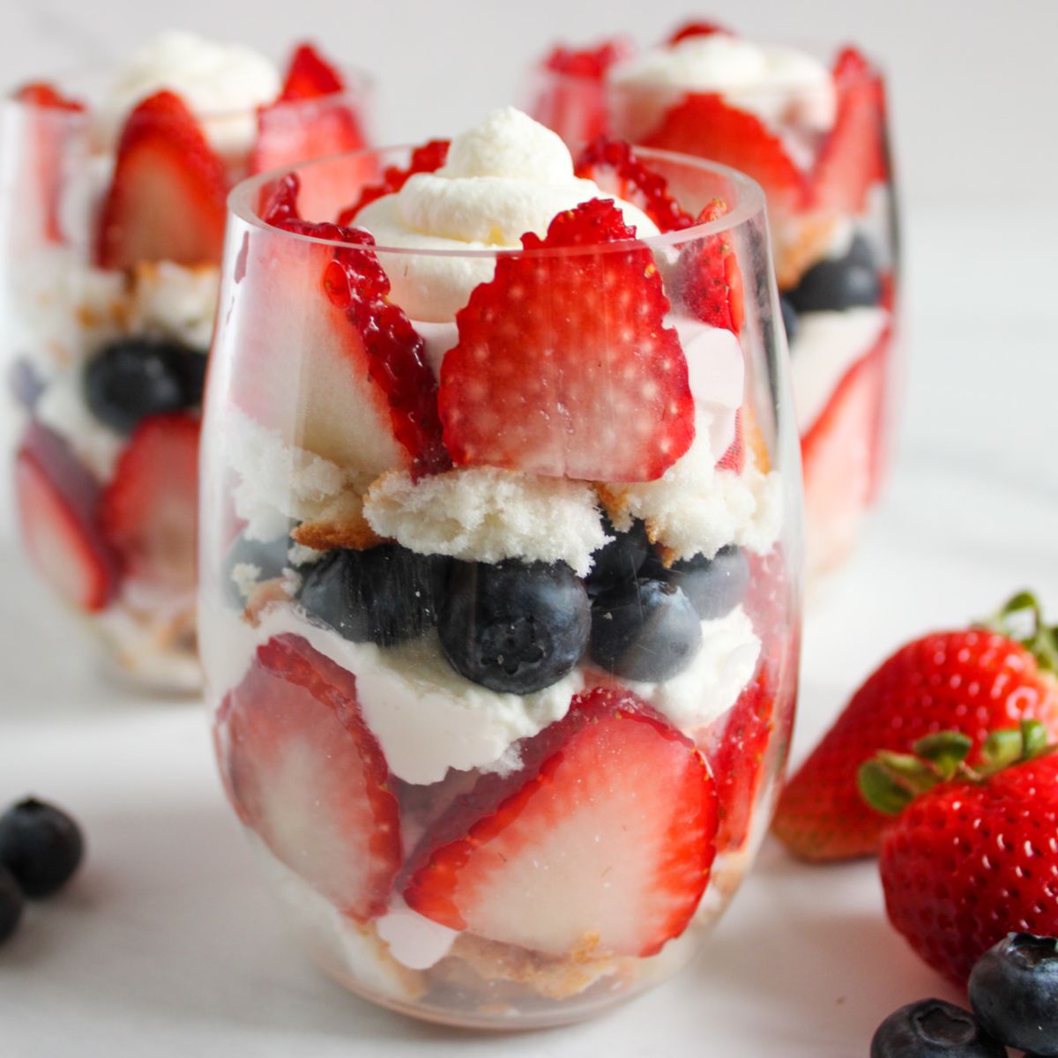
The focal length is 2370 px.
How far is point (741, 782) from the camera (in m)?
0.318
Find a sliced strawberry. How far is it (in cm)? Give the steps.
Pixel: (577, 838)
Edges: (419, 912), (709, 774)
Size in the image = sqrt((709 - 419)^2 + (912 - 774)^2) = 321 px
Physical size: about 4.1 cm
Distance = focal length * physical size / size in the image = 2370 * 4.1 / 321 = 30.3 cm
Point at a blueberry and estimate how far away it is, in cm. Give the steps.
Pixel: (514, 623)
Edges: (437, 624), (591, 623)
Size in the image = sqrt((591 - 437)^2 + (624 - 623)^2) = 154 px
Physical size: about 1.9 cm
Distance = focal length * physical size / size in the image = 2370 * 1.9 / 154 = 29.2 cm
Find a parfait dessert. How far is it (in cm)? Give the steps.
Pixel: (503, 566)
Edges: (497, 115), (503, 1023)
Size in the image = sqrt((503 - 497)^2 + (1023 - 115)^2) = 908 px
Physical size: about 11.5 cm
Distance = focal length * physical size / size in the image = 2370 * 11.5 / 908 = 30.0 cm
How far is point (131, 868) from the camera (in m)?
0.375
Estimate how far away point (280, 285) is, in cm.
30.1
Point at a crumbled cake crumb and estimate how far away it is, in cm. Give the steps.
Pixel: (488, 515)
Edges: (364, 502), (601, 525)
Size in the image = sqrt((601 - 364)^2 + (525 - 502)^2) = 238 px
Physical size: about 2.9 cm
Distance = focal length * physical size / size in the image = 2370 * 2.9 / 238 = 28.9 cm
